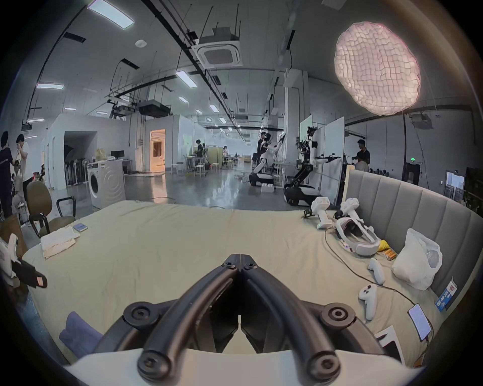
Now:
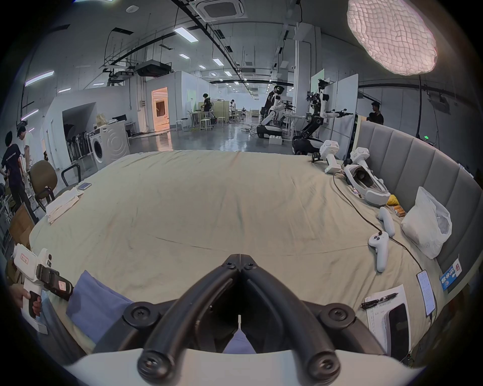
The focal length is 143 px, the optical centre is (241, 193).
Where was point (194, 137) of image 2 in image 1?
[188, 182]
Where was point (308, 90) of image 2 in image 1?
[297, 135]
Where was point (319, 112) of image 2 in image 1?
[309, 159]
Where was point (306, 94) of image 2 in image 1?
[295, 139]
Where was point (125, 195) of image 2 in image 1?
[125, 253]
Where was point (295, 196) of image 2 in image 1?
[289, 261]
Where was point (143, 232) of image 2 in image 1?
[148, 298]
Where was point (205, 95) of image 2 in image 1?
[198, 141]
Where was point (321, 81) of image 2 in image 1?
[309, 128]
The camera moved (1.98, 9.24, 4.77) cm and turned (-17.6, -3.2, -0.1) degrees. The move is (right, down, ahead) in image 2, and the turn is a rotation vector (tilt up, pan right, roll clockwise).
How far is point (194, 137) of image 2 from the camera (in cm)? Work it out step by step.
Same point in image 1: (188, 182)
Lens distortion: too large to triangulate
Estimated depth ≈ 406.0 cm
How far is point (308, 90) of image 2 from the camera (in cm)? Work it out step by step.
Same point in image 1: (297, 135)
Lens distortion: too large to triangulate
Estimated depth ≈ 409.2 cm
